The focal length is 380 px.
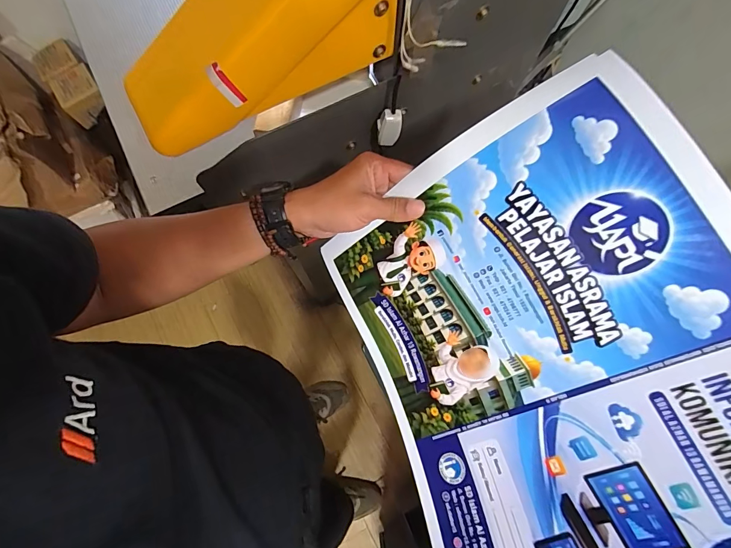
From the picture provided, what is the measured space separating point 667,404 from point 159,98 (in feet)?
1.635

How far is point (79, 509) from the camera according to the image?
0.577 ft

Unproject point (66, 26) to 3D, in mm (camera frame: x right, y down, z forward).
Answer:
(-795, -658, 1006)

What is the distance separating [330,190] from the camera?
35.5cm

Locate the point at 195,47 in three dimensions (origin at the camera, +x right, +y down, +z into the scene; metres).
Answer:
(-0.151, -0.201, 0.336)

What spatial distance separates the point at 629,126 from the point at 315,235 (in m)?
0.278

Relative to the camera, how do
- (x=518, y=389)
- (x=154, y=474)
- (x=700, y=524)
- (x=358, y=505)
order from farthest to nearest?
(x=358, y=505)
(x=518, y=389)
(x=700, y=524)
(x=154, y=474)

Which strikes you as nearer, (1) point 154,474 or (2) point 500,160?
(1) point 154,474

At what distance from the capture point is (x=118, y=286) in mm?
344

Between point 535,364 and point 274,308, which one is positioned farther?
point 274,308

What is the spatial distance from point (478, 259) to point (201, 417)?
0.885ft

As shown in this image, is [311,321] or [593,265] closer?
[593,265]

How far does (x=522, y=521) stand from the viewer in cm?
31.6

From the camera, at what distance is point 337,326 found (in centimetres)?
137.0

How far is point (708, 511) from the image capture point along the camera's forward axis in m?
0.256

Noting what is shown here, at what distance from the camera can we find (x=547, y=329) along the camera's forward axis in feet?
1.083

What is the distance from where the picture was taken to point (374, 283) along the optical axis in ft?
1.352

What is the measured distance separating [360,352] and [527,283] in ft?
3.397

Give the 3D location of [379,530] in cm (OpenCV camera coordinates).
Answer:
(4.2, 80.1, 117.9)

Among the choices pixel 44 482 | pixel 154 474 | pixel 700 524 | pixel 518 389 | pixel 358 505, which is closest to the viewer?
pixel 44 482

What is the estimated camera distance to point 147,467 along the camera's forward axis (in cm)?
21.3

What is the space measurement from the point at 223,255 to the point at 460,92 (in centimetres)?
40.4

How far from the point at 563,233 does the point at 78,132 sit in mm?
1237
